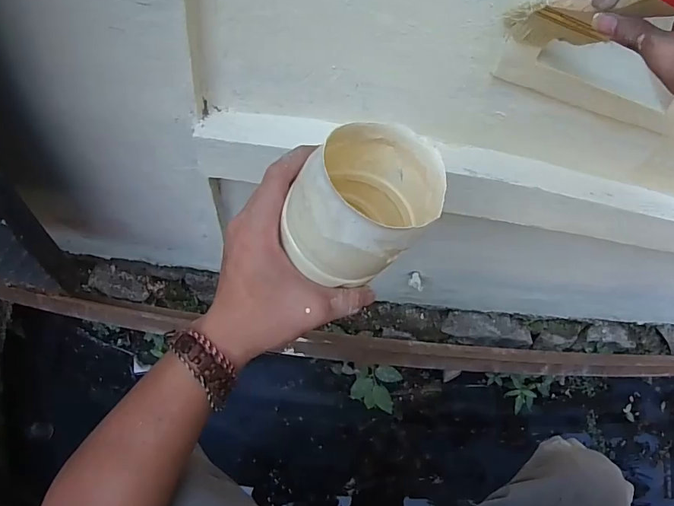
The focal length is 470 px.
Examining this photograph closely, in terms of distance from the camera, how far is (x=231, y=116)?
1.532ft

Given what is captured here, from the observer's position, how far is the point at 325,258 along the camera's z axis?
0.281m

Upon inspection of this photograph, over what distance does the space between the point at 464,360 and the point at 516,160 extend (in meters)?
0.334

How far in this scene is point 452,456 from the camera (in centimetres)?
93.5

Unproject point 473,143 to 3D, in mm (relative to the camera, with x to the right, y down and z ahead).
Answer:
(142, -118, 473)

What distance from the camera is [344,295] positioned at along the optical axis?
0.313 m

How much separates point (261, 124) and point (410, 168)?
0.213 m

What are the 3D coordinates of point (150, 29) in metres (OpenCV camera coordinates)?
(-0.174, -0.189, 0.354)

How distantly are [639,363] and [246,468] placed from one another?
0.796 m

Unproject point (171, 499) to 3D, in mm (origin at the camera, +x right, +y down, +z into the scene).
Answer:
(-118, 157, 264)

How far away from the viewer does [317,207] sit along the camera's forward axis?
0.258 meters

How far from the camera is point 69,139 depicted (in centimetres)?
49.9

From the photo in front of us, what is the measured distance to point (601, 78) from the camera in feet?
1.140

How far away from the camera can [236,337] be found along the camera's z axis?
0.954 ft

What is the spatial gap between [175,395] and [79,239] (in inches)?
24.24

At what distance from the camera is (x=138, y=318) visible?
0.652m
